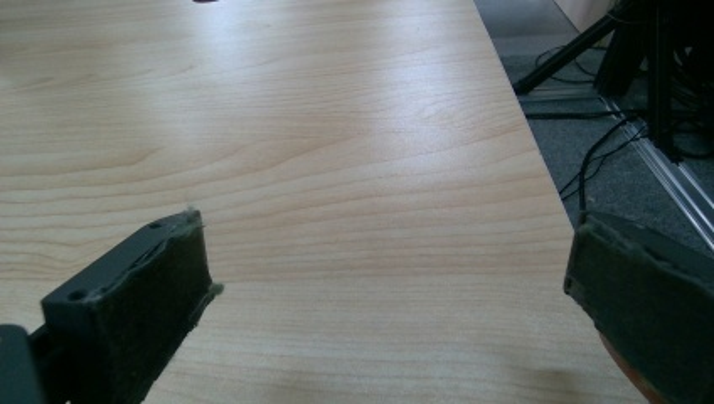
> Is the surface at (524,74) in front of the grey floor located at (622,177), as seen from the camera? Reply YES or NO.
NO
> I'm trying to figure out how much farther back the surface at (275,37) is than the surface at (384,233). Any idea in centimetres? Digits only.
14.2
> Estimate the distance from the camera to the surface at (108,238). Give it in centimetres. Digits only.
16.2
> Any idea how far the surface at (563,116) is from the grey floor located at (622,177) in centimetres? Digits only.
33.5
> Estimate the camera's range to the surface at (617,56). Give it in centimetres. Digits only.
128.8
> If you measured straight from the surface at (384,233) to the surface at (524,74) with a ruler, what would you get in centimetres? Digits only.
163.2
> Range to the surface at (219,32) in centimetres? Digits only.
31.0
